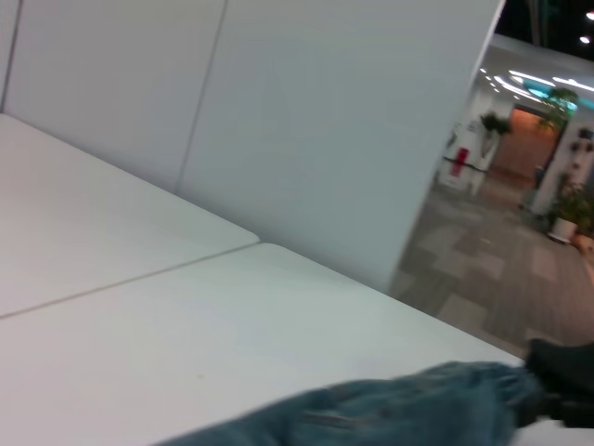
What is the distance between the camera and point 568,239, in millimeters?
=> Looks like 5415 mm.
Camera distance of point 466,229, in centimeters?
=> Looks like 472.3 cm.
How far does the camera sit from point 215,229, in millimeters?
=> About 836 mm.
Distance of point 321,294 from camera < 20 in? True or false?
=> False
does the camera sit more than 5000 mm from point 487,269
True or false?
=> False
